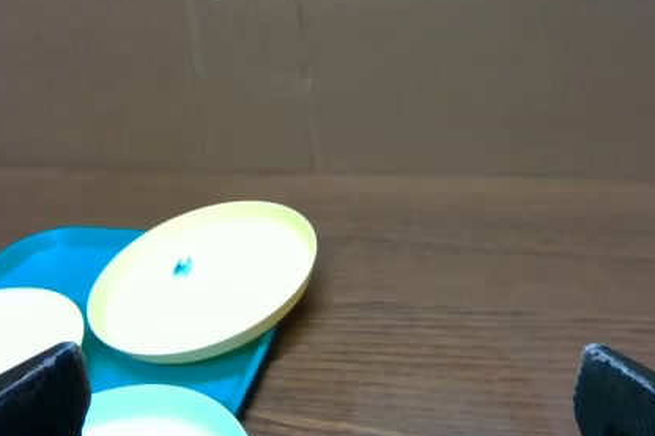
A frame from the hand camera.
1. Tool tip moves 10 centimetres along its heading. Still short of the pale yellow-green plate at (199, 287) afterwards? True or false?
true
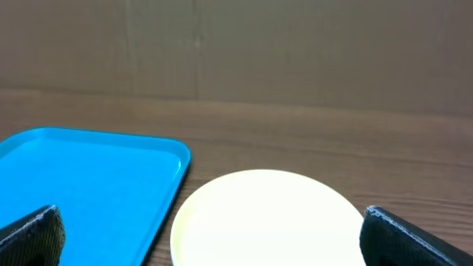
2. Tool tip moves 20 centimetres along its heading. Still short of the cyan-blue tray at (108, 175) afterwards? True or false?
true
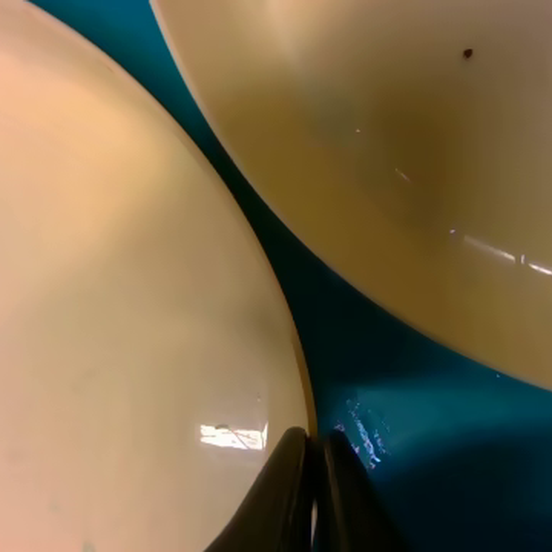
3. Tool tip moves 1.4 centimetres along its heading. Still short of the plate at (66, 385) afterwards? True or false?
true
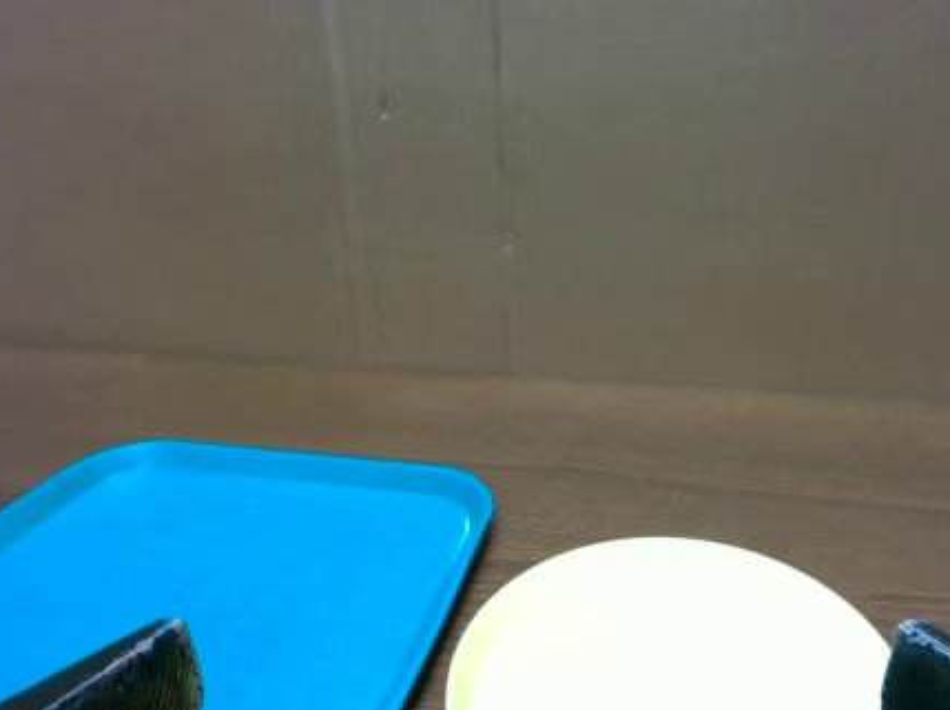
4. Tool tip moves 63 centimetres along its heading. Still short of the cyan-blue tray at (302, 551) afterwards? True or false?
false
